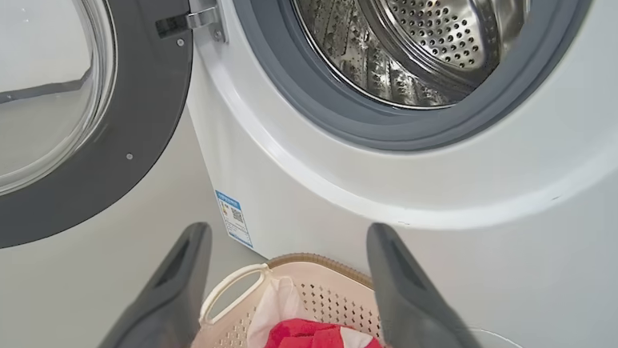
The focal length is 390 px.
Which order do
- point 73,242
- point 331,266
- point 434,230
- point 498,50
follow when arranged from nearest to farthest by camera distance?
point 434,230, point 331,266, point 498,50, point 73,242

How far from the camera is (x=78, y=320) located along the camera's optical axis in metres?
0.665

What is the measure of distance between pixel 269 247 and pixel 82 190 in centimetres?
31.9

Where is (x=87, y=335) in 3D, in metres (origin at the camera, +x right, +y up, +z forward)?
(-0.388, -0.282, 0.633)

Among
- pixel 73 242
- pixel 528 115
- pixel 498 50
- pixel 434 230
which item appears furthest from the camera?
pixel 73 242

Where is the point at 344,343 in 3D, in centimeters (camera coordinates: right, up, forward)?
(4.0, -19.7, 44.5)

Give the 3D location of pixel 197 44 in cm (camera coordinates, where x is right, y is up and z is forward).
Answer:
(-15.0, 17.2, 52.3)

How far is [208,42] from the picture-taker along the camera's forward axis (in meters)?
0.524

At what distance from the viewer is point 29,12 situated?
36.2 centimetres

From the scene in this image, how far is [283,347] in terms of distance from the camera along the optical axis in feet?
1.489

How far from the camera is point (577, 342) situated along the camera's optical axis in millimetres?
367

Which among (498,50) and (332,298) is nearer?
(332,298)

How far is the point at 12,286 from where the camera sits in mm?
757

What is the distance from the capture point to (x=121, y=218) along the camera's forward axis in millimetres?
927

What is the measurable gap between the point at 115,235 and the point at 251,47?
617mm

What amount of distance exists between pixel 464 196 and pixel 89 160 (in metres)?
0.432

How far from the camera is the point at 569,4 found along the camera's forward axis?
272mm

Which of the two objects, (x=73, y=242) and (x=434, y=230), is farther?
(x=73, y=242)

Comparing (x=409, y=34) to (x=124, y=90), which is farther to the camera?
(x=409, y=34)

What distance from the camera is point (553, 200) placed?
1.054ft

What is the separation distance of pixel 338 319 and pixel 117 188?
1.164ft

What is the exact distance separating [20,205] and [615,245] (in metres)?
0.592

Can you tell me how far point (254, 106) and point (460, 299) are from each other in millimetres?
351
